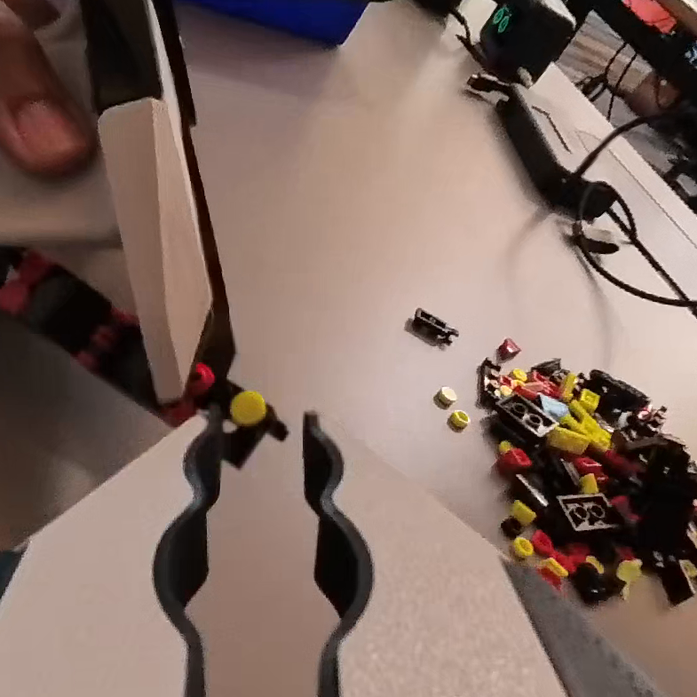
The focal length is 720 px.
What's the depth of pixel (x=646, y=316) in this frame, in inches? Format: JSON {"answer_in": 19.5}
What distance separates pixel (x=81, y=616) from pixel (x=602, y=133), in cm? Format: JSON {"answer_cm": 77.3}
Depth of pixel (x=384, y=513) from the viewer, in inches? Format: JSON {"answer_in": 4.0}
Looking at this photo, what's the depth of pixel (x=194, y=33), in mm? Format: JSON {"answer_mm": 440}
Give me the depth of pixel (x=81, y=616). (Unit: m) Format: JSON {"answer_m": 0.077}
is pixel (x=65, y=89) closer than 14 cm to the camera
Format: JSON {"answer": false}
